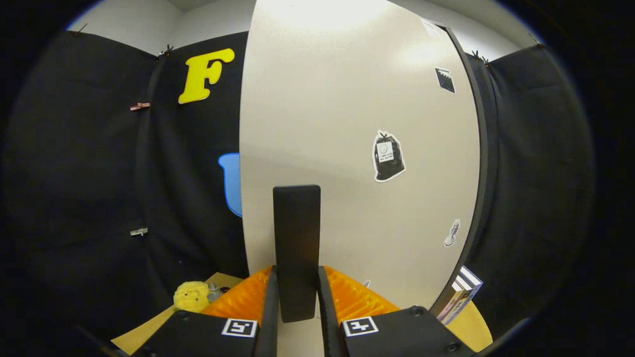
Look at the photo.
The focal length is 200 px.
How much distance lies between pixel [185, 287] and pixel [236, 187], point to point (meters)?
0.461 meters

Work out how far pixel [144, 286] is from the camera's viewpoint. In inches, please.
22.6 inches

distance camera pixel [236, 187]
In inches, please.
27.7 inches

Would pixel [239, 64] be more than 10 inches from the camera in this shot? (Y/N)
Y

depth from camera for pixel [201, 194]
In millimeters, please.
707 millimeters

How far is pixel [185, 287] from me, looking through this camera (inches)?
19.0 inches

